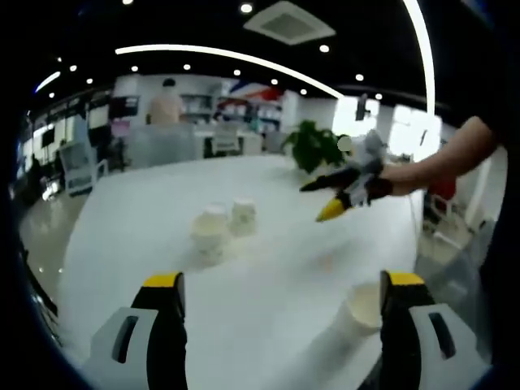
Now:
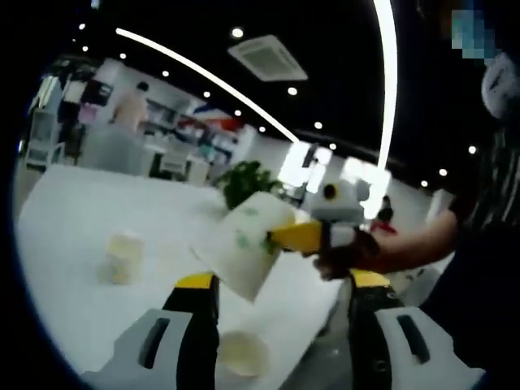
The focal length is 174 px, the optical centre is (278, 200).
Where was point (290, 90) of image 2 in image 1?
[322, 48]
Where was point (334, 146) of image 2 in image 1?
[380, 96]
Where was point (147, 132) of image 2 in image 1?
[190, 122]
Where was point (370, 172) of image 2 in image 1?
[421, 118]
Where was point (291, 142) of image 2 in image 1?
[336, 99]
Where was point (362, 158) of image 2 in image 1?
[410, 104]
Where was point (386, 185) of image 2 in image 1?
[438, 131]
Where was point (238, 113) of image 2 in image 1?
[275, 82]
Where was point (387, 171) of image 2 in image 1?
[437, 116]
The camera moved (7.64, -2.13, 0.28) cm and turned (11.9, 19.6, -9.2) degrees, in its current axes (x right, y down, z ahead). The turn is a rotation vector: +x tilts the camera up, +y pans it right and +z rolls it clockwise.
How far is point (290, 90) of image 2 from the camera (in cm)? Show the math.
Same point in image 1: (322, 48)
Lens distortion: too large to triangulate
Depth by eye ≈ 259.8 cm
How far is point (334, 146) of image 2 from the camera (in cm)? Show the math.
Same point in image 1: (380, 96)
Lens distortion: too large to triangulate
Depth by eye ≈ 546.6 cm
